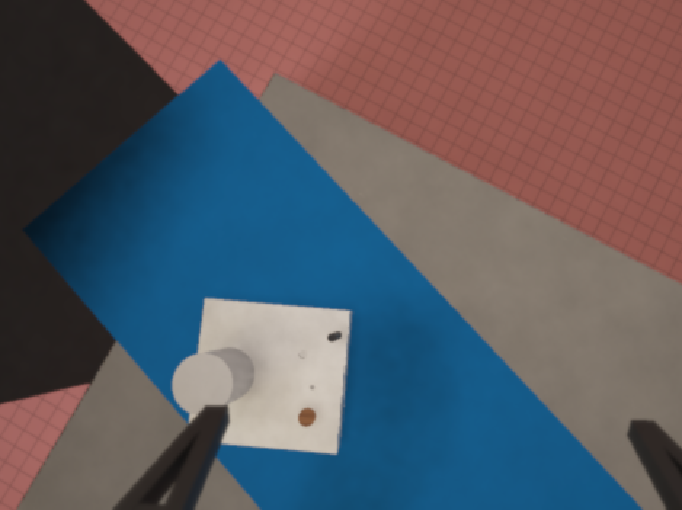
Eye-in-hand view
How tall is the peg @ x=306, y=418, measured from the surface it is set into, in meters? 0.008
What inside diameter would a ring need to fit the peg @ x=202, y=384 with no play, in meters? 0.050
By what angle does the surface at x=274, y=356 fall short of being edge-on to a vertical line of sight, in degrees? 90
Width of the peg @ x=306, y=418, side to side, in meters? 0.016
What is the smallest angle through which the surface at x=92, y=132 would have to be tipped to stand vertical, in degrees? 0
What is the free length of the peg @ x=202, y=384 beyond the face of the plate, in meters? 0.070
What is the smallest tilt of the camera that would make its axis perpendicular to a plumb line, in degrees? 82
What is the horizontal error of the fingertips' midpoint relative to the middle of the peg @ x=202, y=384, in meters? 0.169
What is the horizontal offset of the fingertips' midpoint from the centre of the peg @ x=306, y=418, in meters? 0.116
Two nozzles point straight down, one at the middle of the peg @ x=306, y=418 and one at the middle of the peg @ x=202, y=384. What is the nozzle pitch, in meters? 0.085
